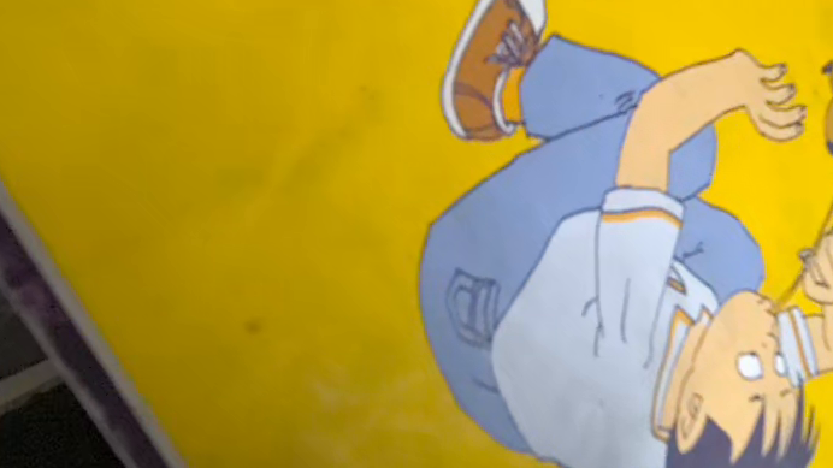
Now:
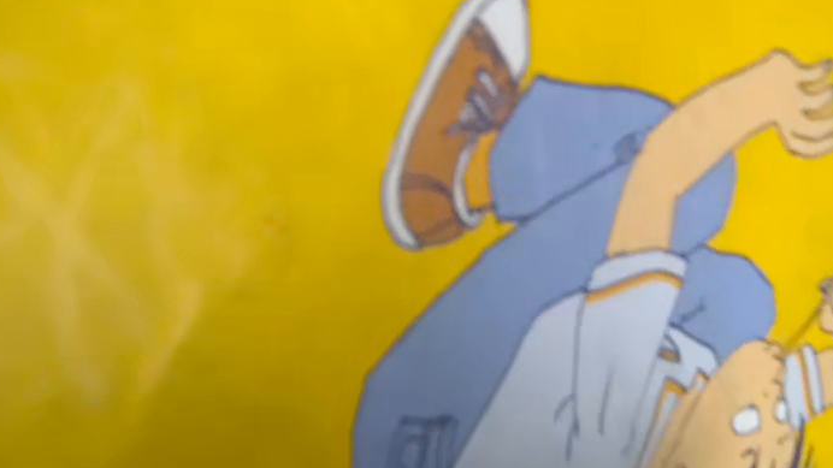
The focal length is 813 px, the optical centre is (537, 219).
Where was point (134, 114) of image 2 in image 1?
moved
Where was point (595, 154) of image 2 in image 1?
moved
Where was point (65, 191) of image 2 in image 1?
moved
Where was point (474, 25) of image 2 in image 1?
moved
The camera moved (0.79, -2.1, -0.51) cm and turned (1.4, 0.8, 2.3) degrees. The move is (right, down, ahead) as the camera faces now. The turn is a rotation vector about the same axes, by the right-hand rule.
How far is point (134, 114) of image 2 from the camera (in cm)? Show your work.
In image 1: it moved, so can't triangulate
Estimated depth ≈ 5.5 cm
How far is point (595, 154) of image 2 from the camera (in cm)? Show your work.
In image 1: it moved, so can't triangulate
Estimated depth ≈ 8.1 cm
